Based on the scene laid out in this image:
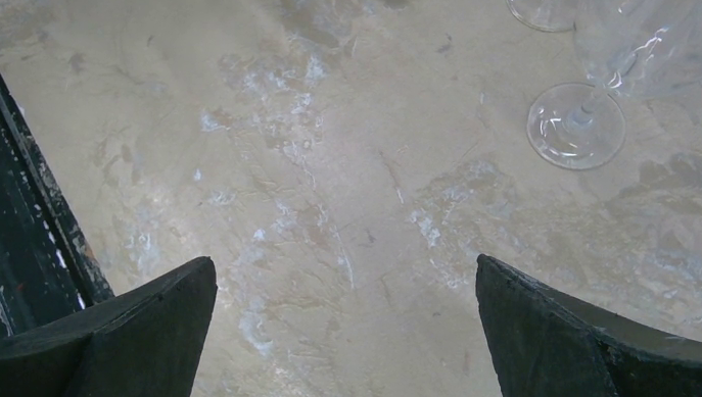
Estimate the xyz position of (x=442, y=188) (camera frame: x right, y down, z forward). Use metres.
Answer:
(0.068, -0.008, 0.329)

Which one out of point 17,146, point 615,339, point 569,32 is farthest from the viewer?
point 17,146

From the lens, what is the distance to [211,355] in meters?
0.328

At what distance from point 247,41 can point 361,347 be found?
10.83 inches

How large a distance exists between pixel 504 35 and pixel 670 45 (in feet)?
0.618

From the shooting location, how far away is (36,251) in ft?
1.240

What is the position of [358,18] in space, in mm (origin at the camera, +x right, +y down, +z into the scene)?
(6, -155, 378)

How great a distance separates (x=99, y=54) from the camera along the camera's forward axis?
1.370 feet

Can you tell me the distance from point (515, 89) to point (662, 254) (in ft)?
0.501

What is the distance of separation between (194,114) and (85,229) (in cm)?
13.3

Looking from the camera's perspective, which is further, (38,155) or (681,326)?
(38,155)

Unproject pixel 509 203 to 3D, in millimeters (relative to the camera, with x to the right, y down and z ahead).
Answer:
(114, 4, 318)

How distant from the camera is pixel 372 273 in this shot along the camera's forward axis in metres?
0.323

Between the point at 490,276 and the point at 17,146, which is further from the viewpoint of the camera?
the point at 17,146

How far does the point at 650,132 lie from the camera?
31.4cm

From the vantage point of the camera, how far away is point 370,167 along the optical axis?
343 mm

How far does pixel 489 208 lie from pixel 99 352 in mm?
282

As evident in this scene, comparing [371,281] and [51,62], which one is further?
[51,62]

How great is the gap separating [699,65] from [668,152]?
14.6cm

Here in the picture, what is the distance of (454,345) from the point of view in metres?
0.302

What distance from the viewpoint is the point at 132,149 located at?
0.384m

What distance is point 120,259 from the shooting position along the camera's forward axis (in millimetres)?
360

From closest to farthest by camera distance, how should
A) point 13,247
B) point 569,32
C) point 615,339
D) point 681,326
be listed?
point 615,339, point 681,326, point 569,32, point 13,247
